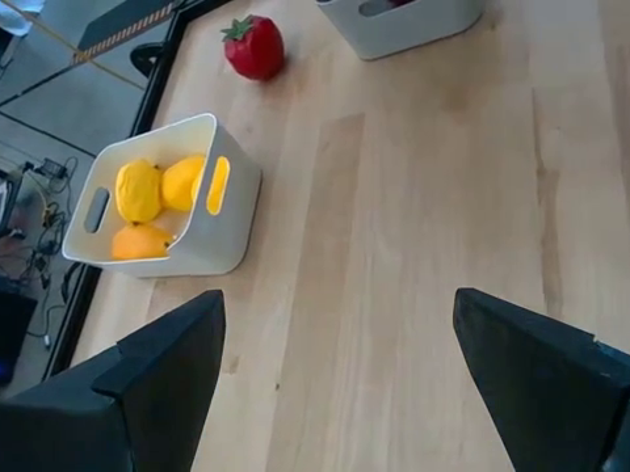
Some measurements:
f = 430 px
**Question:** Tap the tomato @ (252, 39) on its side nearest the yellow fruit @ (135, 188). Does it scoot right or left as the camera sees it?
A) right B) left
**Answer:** A) right

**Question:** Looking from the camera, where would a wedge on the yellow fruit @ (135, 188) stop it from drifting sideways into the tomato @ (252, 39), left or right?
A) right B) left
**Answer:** A) right

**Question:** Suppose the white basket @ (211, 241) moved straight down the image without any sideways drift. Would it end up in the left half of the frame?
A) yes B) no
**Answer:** A) yes

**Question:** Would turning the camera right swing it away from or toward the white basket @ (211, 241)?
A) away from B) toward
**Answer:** A) away from

